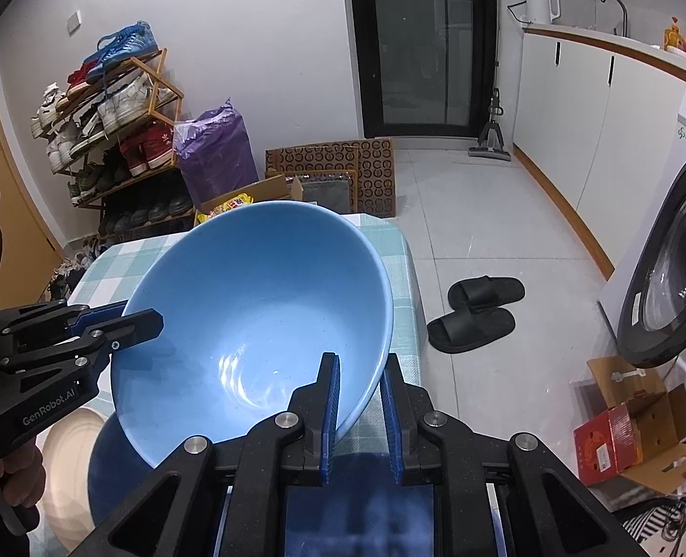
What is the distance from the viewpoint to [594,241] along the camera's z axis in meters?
0.90

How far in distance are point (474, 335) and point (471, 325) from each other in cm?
3.0

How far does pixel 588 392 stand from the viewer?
59.3 cm

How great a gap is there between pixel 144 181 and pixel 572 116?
6.282 feet

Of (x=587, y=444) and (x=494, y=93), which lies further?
(x=494, y=93)

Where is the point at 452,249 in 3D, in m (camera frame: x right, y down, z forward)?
(0.403, -0.110, 1.056)

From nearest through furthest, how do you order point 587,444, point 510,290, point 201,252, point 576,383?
point 201,252
point 587,444
point 576,383
point 510,290

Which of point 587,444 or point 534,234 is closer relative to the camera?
point 587,444

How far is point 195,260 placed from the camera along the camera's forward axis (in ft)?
0.64

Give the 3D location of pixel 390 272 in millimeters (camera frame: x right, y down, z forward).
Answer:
(61, -8, 387)

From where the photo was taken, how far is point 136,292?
0.542 ft

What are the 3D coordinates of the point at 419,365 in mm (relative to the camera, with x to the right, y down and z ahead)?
(79, 90, 294)

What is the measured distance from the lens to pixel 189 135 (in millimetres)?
763

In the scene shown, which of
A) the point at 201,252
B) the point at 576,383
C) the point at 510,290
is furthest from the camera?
the point at 510,290

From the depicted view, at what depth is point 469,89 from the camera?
138.6 centimetres

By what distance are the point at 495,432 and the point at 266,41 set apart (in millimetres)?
1381

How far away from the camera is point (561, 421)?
56.5cm

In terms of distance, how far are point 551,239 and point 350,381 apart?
1.26 m

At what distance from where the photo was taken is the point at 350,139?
107.1 cm

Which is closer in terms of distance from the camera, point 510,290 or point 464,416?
point 464,416

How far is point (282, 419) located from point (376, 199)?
1124 millimetres

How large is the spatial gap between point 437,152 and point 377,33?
0.81 meters

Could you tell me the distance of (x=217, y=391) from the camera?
0.602 ft
